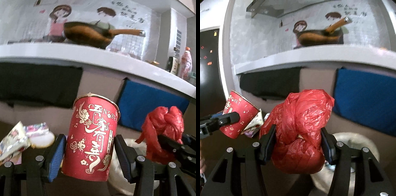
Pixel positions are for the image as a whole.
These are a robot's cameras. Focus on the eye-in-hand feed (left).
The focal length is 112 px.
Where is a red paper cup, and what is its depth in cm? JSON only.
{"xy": [92, 138], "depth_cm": 9.6}
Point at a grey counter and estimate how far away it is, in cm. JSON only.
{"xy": [71, 57], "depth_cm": 33.0}
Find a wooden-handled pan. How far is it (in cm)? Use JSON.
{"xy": [89, 33], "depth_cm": 45.6}
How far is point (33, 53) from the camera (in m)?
0.322
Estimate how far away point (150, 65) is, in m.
0.327
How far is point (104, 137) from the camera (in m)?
0.099
